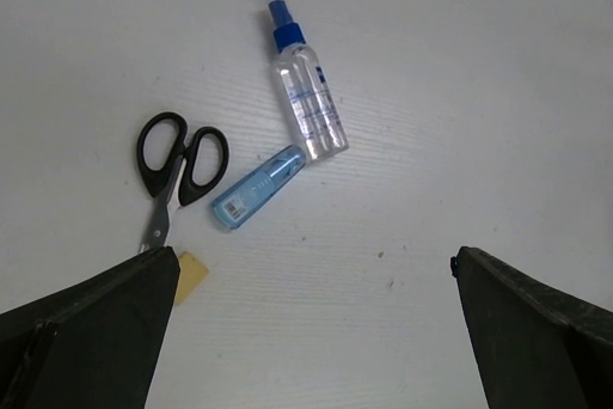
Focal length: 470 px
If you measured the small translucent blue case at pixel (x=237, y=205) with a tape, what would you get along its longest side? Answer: 8.3 centimeters
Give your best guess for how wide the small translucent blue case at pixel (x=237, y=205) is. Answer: 2.3 centimeters
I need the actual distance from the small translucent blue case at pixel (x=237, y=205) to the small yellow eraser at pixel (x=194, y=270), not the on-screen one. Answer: 5.5 centimeters
